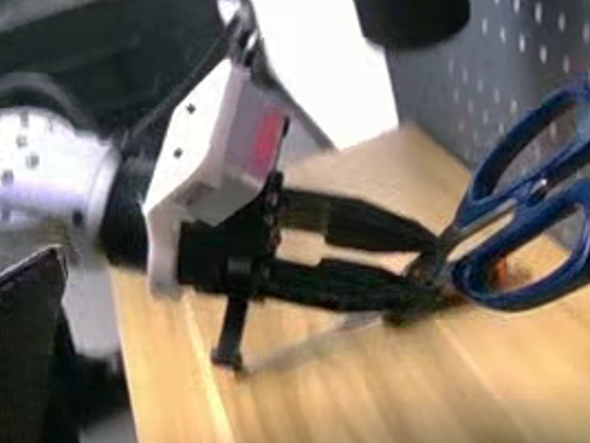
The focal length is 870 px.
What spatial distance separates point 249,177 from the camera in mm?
324

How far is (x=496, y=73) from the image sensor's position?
55.3 cm

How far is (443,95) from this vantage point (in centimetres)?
68.0

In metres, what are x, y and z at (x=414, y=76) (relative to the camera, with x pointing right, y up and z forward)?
(0.101, 0.124, 0.742)

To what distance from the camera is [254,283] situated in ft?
1.236

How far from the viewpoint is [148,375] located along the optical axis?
21.46 inches

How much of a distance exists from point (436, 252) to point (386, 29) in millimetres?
127

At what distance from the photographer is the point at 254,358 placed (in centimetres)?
53.2

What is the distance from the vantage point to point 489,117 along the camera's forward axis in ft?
1.944

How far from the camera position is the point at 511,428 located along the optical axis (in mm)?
429

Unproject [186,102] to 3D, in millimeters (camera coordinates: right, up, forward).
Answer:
(-45, 48, 350)

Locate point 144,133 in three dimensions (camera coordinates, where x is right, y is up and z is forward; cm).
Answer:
(-6.6, 3.9, 37.9)

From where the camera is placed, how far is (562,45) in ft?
1.500
